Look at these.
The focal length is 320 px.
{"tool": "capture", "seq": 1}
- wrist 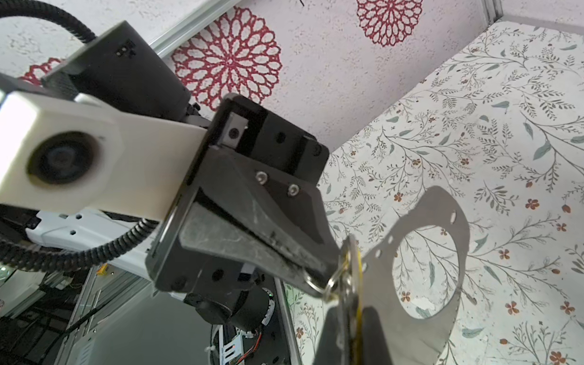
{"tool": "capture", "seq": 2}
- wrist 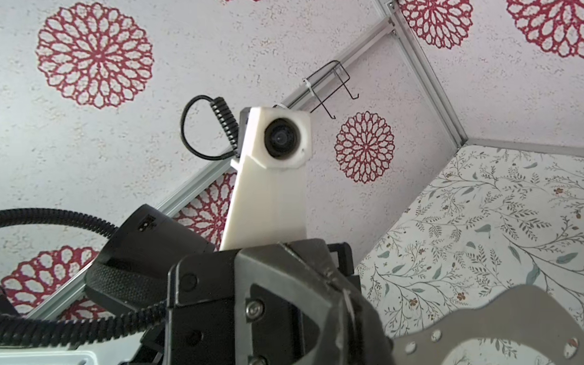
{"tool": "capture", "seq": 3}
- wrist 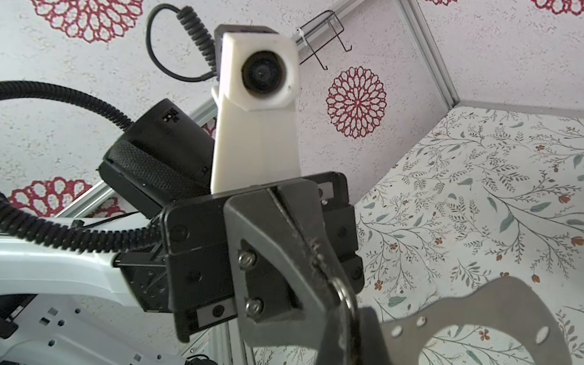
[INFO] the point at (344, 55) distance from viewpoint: 736 millimeters
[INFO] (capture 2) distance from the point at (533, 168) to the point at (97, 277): 689 millimeters
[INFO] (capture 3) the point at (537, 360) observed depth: 327 millimeters
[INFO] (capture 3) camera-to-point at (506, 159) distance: 539 millimeters
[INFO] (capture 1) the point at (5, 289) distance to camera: 1244 millimeters
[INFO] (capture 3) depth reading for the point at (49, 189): 678 millimeters
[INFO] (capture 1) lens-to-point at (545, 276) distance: 334 millimeters
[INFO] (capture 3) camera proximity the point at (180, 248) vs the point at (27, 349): the point at (180, 248)
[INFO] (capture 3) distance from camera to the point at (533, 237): 413 millimeters
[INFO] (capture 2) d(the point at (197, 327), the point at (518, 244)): 530 millimeters
